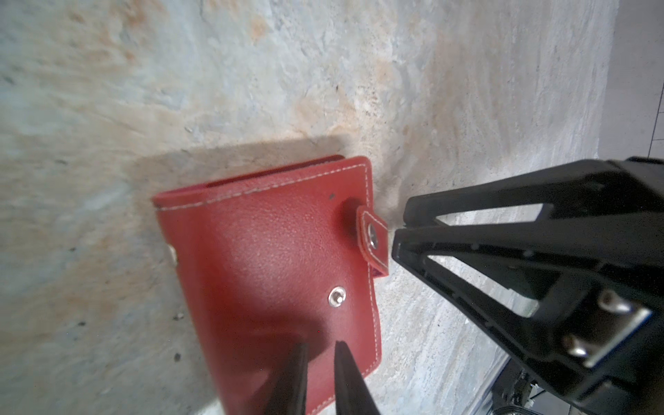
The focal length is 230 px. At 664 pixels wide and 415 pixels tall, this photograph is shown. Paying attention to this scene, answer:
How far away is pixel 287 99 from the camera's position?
0.09 metres

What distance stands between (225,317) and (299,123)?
73 mm

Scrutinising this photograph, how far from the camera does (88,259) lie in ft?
0.21

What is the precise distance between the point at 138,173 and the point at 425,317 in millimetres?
177

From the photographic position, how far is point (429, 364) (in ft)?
0.58

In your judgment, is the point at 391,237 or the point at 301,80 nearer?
the point at 301,80

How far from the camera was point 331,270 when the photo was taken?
10.5cm

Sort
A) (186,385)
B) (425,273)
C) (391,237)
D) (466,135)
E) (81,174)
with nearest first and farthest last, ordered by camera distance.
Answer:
1. (81,174)
2. (186,385)
3. (425,273)
4. (391,237)
5. (466,135)

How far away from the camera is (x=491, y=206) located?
0.11 meters

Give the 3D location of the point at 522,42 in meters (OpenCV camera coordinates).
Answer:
(0.158, -0.129, 0.181)

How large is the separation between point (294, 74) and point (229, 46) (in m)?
0.02

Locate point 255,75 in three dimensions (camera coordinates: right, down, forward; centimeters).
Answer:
(-2.2, -4.6, 7.9)

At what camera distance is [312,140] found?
0.10 m

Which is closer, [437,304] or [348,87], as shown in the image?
[348,87]

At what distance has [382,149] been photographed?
11.7 centimetres

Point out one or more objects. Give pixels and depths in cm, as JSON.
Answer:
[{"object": "card holder", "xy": [269, 258], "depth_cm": 8.9}]

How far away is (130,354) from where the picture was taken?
0.07m
